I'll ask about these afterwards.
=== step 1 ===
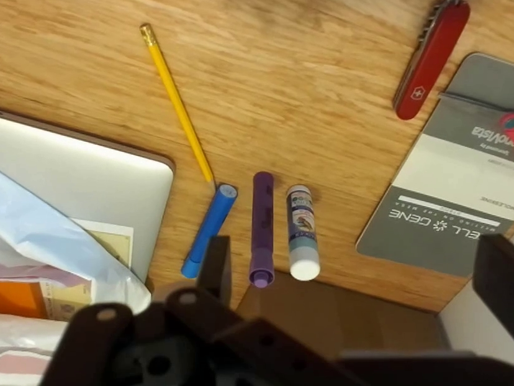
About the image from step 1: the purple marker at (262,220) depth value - 35.3 cm
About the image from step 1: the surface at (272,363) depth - 8.5 cm
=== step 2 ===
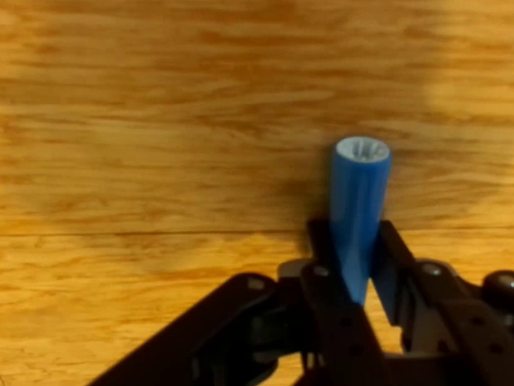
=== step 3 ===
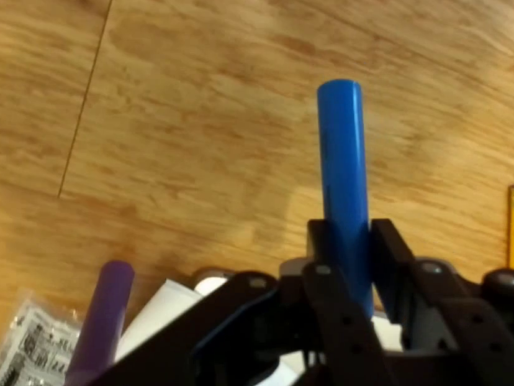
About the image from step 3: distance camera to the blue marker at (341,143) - 16.9 cm
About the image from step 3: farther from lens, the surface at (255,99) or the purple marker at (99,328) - the surface at (255,99)
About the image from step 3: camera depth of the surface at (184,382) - 8.8 cm
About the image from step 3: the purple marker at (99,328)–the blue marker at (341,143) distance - 13.3 cm
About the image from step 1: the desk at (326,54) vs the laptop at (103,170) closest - the desk
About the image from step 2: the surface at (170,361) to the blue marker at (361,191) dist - 7.7 cm
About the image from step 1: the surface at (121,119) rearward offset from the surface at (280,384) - 29.2 cm
